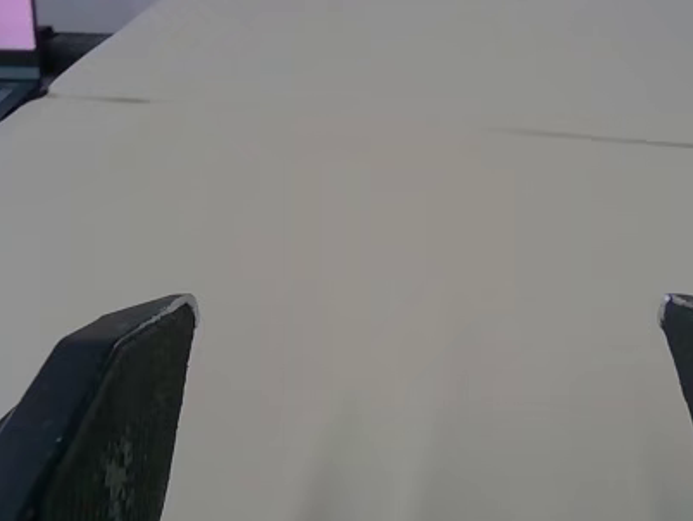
what is distance of the spot at pixel (392, 395) to the camera
[inches]
=> 6.8 in
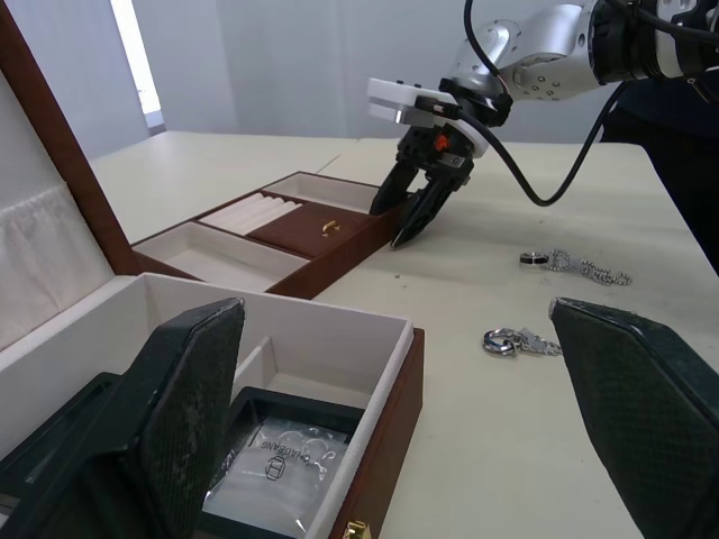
what is distance of the spot at pixel (647, 252) to the camera
[inches]
=> 13.8 in
